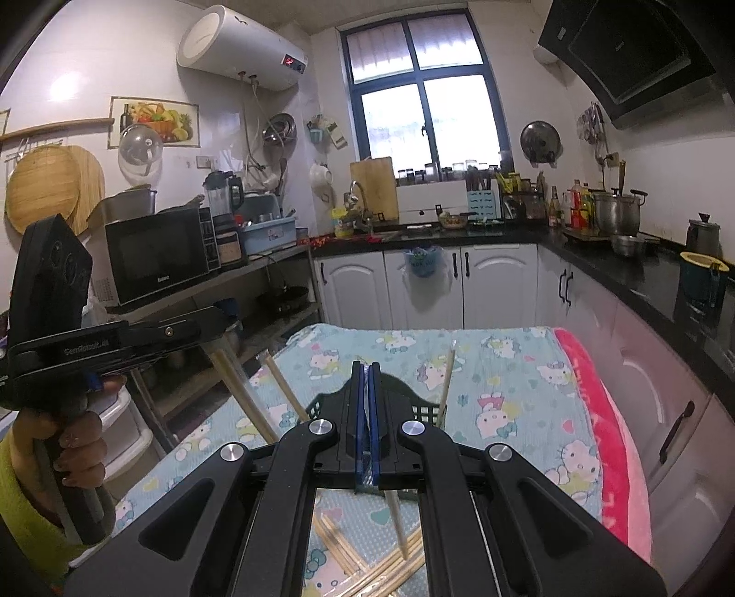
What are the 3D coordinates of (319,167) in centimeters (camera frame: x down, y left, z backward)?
(-93.1, 32.1, -179.2)

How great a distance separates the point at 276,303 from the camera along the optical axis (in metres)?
1.495

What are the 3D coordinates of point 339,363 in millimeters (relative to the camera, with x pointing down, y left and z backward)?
(149, 63, -676)

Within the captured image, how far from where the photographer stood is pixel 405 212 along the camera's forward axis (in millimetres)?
1908

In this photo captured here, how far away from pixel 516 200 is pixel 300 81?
67.71 inches

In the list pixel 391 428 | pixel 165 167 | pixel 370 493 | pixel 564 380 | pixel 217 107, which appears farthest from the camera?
pixel 217 107

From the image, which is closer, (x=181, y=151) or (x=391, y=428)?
(x=391, y=428)

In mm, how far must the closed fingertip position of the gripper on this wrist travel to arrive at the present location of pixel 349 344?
638

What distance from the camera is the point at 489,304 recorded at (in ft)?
4.507

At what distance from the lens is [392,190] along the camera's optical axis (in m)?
1.860

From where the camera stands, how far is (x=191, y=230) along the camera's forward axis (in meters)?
0.856

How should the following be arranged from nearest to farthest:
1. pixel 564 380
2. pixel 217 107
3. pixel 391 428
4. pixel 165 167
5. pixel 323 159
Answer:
pixel 391 428 < pixel 564 380 < pixel 165 167 < pixel 217 107 < pixel 323 159

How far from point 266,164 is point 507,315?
177.6 cm

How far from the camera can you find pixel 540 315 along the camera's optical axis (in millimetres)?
1219

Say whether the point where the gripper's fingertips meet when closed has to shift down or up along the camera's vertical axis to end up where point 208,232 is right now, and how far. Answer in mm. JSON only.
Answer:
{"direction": "up", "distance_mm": 304}

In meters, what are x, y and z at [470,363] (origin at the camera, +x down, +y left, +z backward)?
(0.133, -0.229, -0.575)

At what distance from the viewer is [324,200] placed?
194.2 centimetres

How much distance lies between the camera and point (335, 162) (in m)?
1.932

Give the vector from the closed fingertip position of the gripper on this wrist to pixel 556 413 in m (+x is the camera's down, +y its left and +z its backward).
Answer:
(0.152, -0.321, -0.238)

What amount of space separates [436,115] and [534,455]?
211.8 cm

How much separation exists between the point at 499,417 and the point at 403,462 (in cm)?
42.7

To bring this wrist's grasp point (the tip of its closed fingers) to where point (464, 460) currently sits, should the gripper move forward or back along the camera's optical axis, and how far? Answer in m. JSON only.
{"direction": "back", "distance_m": 0.061}

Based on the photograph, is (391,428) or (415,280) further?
(415,280)

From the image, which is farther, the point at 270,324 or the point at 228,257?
the point at 270,324

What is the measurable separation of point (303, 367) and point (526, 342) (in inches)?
21.83

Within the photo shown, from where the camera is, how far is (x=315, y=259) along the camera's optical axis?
1628 mm

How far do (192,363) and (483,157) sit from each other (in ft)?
6.961
